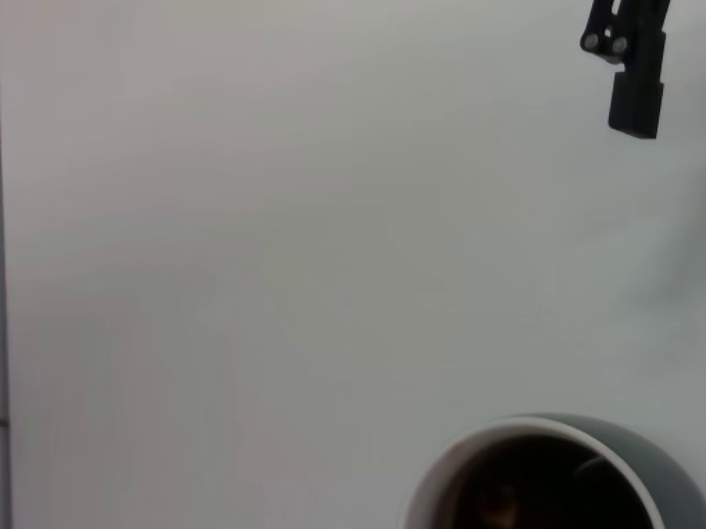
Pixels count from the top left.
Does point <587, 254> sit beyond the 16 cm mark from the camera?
Yes
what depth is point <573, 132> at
36.5 cm
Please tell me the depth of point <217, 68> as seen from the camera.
47.8 cm
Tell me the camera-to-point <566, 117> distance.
36.9 cm
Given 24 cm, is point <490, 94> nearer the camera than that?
No
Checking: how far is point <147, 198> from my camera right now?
47.6 cm
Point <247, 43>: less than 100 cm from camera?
Yes
